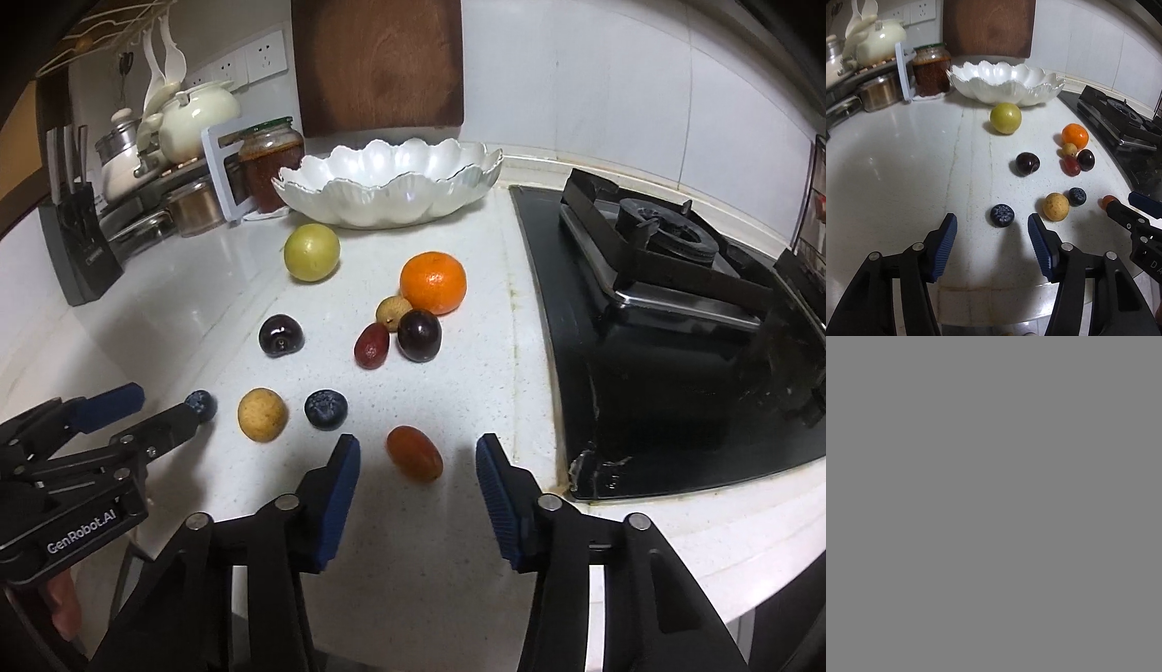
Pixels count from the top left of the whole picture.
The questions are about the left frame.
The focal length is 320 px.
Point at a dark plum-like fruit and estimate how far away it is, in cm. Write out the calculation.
Pixel: (420, 334)
Opposite edges: (414, 361), (424, 311)
Size in the image = √((424 − 414)² + (361 − 311)²) = 51 px
Physical size ≈ 2.9 cm
Distance = focal length × physical size / size in the image = 320 × 2.9 / 51 = 18.2 cm
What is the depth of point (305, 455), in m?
0.146
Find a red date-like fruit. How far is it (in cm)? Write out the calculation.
Pixel: (370, 345)
Opposite edges: (362, 368), (383, 324)
Size in the image = √((383 − 362)² + (368 − 324)²) = 49 px
Physical size ≈ 2.9 cm
Distance = focal length × physical size / size in the image = 320 × 2.9 / 49 = 18.9 cm
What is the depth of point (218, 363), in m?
0.197
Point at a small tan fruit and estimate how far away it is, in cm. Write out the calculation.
Pixel: (394, 312)
Opposite edges: (382, 325), (403, 297)
Size in the image = √((403 − 382)² + (325 − 297)²) = 35 px
Physical size ≈ 2.2 cm
Distance = focal length × physical size / size in the image = 320 × 2.2 / 35 = 20.1 cm
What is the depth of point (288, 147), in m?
0.353
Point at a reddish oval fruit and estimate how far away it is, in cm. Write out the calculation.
Pixel: (414, 454)
Opposite edges: (392, 429), (437, 478)
Size in the image = √((437 − 392)² + (478 − 429)²) = 67 px
Physical size ≈ 2.9 cm
Distance = focal length × physical size / size in the image = 320 × 2.9 / 67 = 13.9 cm
